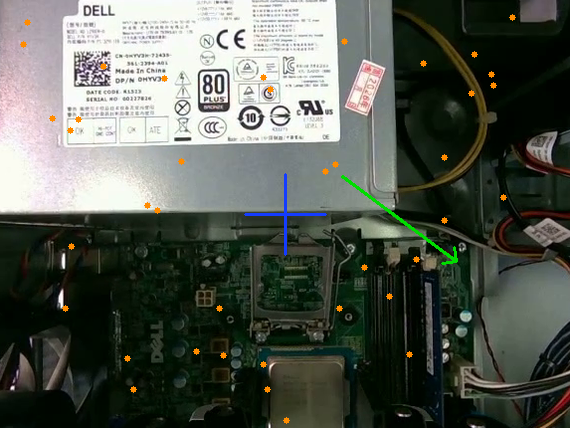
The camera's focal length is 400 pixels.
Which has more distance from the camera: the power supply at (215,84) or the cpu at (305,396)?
The cpu.

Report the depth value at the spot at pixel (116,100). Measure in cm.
Around 11.1 cm.

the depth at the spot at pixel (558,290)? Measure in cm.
Around 27.0 cm.

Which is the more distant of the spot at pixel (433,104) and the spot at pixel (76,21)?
The spot at pixel (433,104).

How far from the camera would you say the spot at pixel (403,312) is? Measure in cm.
Around 24.9 cm.

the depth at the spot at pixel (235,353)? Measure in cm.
Around 23.8 cm.

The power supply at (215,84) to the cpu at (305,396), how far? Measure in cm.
Around 11.5 cm.

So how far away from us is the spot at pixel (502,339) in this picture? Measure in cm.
Around 26.6 cm.

